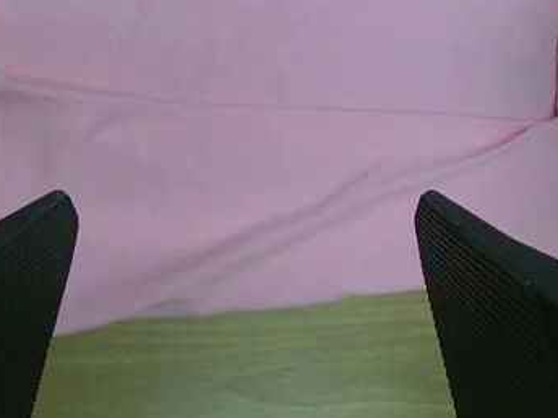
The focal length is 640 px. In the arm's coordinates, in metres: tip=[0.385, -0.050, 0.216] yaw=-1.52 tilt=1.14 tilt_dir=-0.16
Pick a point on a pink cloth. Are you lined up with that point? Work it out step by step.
Pink cloth: at (266, 7)
Where the gripper would land if lowered vertically: (96, 237)
Offset right in the image ≈ 0.094 m
Offset up in the image ≈ 0.139 m
Image right, in the arm's axes = (cos(yaw), sin(yaw)) = (cos(-1.52), sin(-1.52)) = (0.051, -0.999)
Image up, in the arm's axes = (-sin(yaw), cos(yaw)) = (0.999, 0.051)
Move = offset right × image right + offset up × image up = 0.094 × (0.051, -0.999) + 0.139 × (0.999, 0.051) = (0.144, -0.087) m
Target = tip + move = (0.385, -0.050) + (0.144, -0.087) = (0.529, -0.137) m
Length of the move = √(0.144² + (-0.087)²) = 0.168 m
Lined up (within 0.02 m)? 0.168 ≥ 0.02, so no
